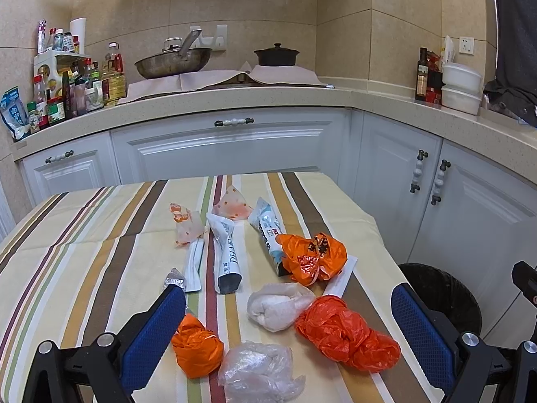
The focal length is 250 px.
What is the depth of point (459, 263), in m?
0.510
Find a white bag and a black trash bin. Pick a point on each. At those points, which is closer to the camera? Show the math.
White bag: pixel (275, 307), depth ≈ 20.2 cm
Black trash bin: pixel (435, 287), depth ≈ 53.5 cm
Compare the depths: 20.2 < 53.5
Closer: white bag
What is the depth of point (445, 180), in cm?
52.3
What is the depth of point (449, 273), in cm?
54.3
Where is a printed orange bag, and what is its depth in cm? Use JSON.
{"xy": [320, 257], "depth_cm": 26.4}
